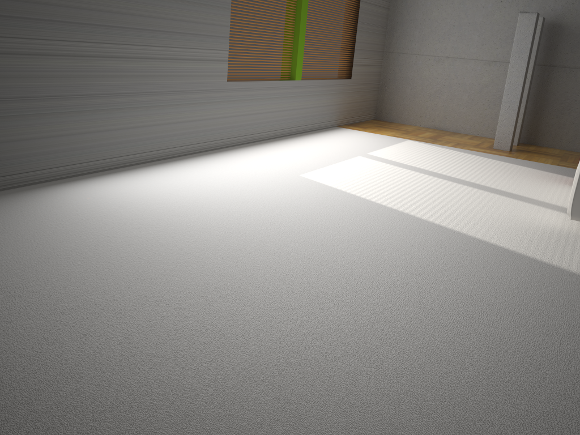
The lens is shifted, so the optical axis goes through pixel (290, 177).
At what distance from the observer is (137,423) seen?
1.41 metres

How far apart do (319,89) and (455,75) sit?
2350 millimetres

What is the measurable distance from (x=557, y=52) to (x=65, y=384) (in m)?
7.09

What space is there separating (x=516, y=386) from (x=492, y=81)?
6.24 m

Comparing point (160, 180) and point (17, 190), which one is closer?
point (17, 190)

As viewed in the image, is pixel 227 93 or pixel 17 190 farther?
pixel 227 93

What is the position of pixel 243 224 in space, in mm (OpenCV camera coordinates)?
(-282, 281, 3025)

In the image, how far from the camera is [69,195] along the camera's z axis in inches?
129

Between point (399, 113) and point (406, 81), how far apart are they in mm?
508

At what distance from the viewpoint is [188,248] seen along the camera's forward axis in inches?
103

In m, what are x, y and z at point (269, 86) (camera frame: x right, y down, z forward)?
(-0.22, -1.00, 5.52)

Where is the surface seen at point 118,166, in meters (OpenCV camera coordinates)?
(-1.36, -0.08, 3.98)

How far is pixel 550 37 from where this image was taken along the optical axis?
22.1 feet

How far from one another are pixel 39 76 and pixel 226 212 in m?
1.52

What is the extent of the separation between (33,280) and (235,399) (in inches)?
44.8

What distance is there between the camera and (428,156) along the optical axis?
560 cm

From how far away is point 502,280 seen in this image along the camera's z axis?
8.38 feet

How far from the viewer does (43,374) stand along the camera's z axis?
5.17 feet

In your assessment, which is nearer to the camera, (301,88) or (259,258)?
(259,258)

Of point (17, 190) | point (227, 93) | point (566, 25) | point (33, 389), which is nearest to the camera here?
point (33, 389)

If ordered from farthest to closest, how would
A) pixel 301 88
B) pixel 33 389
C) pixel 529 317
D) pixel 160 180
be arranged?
pixel 301 88, pixel 160 180, pixel 529 317, pixel 33 389

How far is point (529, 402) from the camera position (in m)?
1.65

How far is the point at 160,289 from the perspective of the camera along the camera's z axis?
216cm
